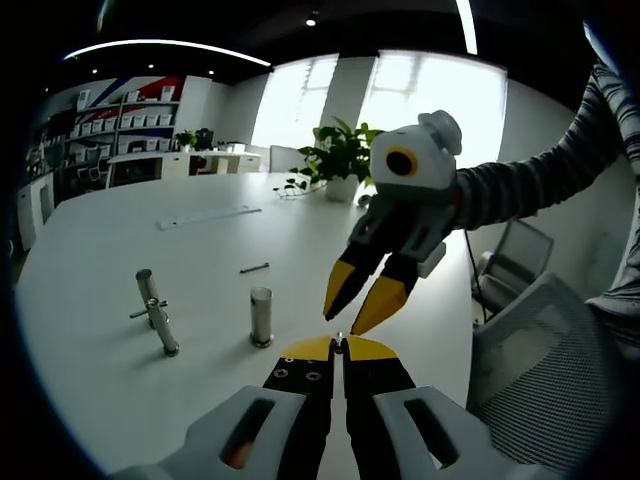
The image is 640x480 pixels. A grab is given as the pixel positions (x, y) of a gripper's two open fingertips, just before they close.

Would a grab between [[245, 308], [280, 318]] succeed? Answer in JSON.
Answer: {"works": true}

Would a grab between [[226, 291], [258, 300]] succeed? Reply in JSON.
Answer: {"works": false, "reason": "misses"}

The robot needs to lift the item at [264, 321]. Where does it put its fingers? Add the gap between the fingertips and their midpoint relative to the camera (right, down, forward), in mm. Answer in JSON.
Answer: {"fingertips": [[239, 316], [281, 319]], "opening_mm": 41, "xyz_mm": [-69, 69, 183]}

